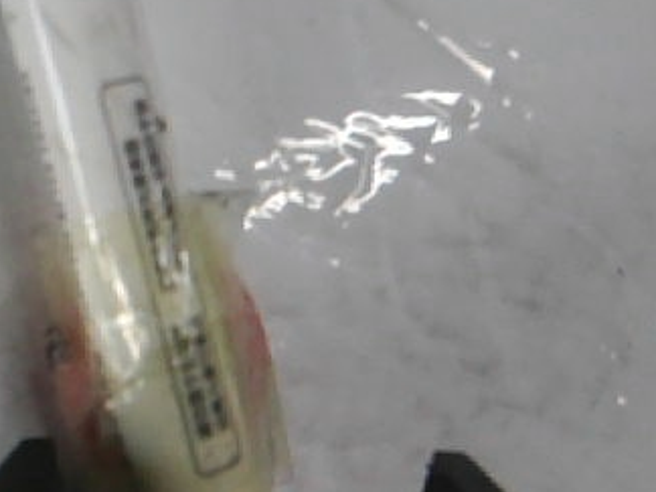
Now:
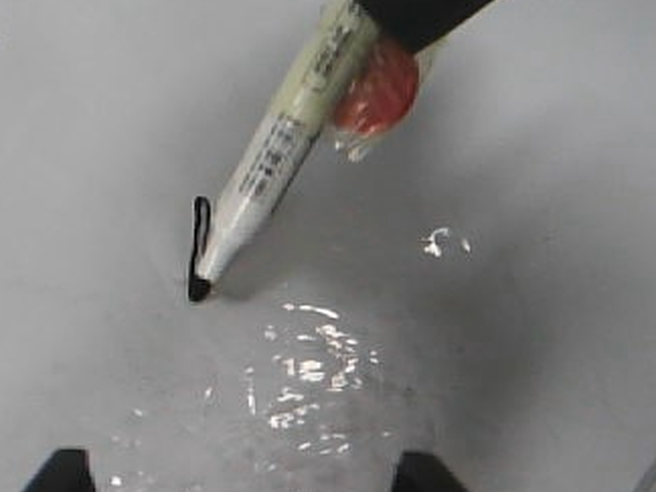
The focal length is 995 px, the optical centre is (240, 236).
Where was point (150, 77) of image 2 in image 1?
out of view
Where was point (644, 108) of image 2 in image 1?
out of view
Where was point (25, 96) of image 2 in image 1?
out of view
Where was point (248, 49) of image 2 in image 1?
out of view
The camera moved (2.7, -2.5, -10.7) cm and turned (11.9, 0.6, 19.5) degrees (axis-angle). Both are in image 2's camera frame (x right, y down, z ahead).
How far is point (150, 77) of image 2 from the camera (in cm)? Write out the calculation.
Match in image 1: out of view, so can't triangulate
Estimated depth ≈ 30.3 cm
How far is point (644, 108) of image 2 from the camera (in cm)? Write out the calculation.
Match in image 1: out of view, so can't triangulate
Estimated depth ≈ 41.7 cm
